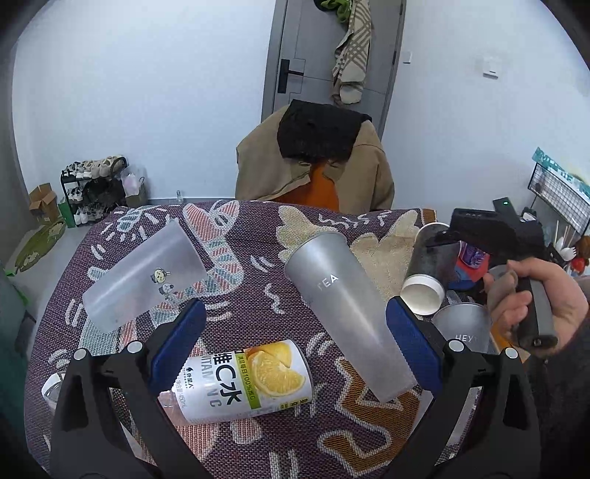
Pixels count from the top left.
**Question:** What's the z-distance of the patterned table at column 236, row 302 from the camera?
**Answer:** 263 mm.

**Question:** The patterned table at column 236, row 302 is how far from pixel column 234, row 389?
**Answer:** 137 mm.

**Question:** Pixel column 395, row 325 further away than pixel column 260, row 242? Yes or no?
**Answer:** No.

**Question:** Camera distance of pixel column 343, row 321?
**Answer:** 208 mm.

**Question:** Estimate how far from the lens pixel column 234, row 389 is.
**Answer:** 132 mm.

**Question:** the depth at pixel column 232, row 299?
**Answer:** 265 mm.

